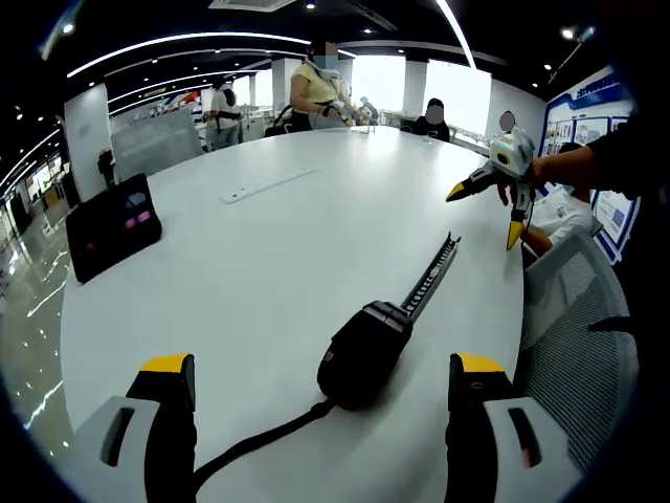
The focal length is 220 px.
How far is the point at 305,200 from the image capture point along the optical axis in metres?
0.47

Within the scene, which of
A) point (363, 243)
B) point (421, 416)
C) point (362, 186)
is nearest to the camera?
point (421, 416)

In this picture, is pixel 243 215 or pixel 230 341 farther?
pixel 243 215

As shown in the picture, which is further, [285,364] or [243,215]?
[243,215]

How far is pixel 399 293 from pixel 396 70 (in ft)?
19.76

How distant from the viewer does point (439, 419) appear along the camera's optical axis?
151 millimetres

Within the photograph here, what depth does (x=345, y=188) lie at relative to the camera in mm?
532

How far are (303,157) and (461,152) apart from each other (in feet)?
4.03

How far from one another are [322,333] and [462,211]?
18.79 inches

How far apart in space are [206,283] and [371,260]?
0.784 ft

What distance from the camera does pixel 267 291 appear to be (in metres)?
0.27

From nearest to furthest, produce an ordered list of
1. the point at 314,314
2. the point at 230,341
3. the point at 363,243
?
the point at 230,341, the point at 314,314, the point at 363,243

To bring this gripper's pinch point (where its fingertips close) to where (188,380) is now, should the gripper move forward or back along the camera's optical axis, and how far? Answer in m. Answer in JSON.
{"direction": "back", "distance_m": 0.040}

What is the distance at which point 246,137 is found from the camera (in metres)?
2.68

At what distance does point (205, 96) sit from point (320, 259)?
22.619ft

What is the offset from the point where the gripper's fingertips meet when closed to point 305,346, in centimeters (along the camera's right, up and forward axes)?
(-2.9, -3.6, 10.0)

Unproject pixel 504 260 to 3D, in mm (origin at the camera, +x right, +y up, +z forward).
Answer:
(345, -10, 340)

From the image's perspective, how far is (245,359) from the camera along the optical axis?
19.6cm

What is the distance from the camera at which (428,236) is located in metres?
0.38

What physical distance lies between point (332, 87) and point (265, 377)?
1736mm

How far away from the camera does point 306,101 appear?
4.064ft

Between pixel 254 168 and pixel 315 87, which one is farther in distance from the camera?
pixel 315 87

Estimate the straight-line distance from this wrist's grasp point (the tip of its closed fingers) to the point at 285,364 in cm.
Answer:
10.8

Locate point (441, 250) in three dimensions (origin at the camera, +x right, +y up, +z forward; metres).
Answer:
(0.179, 0.007, 0.325)

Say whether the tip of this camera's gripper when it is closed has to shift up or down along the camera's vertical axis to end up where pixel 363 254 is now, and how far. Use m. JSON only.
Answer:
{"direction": "up", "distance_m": 0.061}

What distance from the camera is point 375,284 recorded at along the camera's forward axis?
28.7cm

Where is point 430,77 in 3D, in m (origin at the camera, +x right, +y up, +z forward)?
(2.328, 4.118, 3.460)
